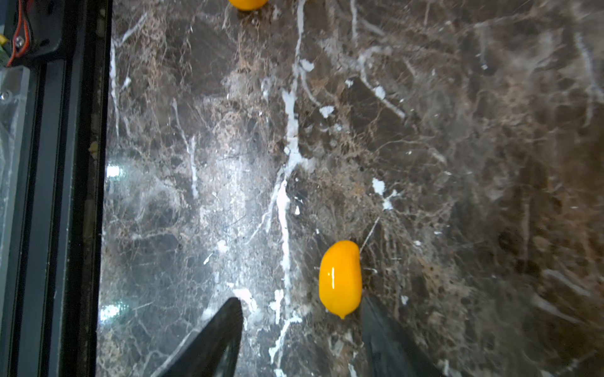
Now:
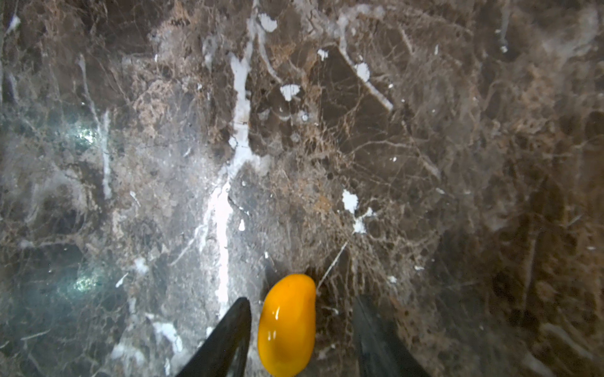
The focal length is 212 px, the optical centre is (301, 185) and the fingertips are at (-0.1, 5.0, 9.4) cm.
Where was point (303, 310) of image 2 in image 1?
[352, 263]
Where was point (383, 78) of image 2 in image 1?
[395, 95]
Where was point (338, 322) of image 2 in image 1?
[378, 279]
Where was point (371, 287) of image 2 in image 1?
[401, 250]
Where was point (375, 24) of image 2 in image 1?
[386, 59]
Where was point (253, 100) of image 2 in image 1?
[300, 119]
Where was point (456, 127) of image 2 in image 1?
[454, 125]
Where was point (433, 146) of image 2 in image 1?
[439, 141]
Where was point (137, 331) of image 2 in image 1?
[221, 297]
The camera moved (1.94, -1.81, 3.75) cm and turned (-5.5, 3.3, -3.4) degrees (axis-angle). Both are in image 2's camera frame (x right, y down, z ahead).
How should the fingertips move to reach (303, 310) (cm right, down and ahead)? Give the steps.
Match in image 1: (352, 263)
Lens distortion: small
With the camera's turn undone = (352, 263) rotated by (5.5, -3.3, 3.4) degrees = (334, 242)
Parallax in y = 242 - 310 = -68 px
Pixels from centre = 242 - 185 = 57 px
Depth = (focal length × move down - pixels from centre × move ahead) / parallax = (212 × (-1.81) - 57 × 3.75) / (-68) = (-383.72 - 213.75) / (-68) = -597.47 / (-68) = 8.8 cm
Right of the camera ≈ 0.1 cm
Down from the camera ≈ 4.8 cm
From the fingertips = (right, down, depth) - fingertips = (0.1, 4.8, 8.8) - (-0.1, 5.0, 9.4) = (0.2, -0.2, -0.6) cm
Between the fingers? yes
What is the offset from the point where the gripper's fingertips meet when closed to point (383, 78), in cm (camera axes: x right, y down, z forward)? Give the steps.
Match in image 1: (395, 95)
Lens distortion: small
With the camera's turn undone = (395, 95) rotated by (5.5, -3.3, 3.4) degrees = (390, 78)
Parallax in x = 390 - 383 = 7 px, too small to triangulate
Depth by eye ≈ 11.0 cm
Right of the camera ≈ 4.2 cm
Down from the camera ≈ -5.2 cm
From the fingertips = (right, down, depth) - fingertips = (4.2, -5.2, 11.0) - (-0.1, 5.0, 9.4) = (4.3, -10.2, 1.6) cm
Between the fingers? no
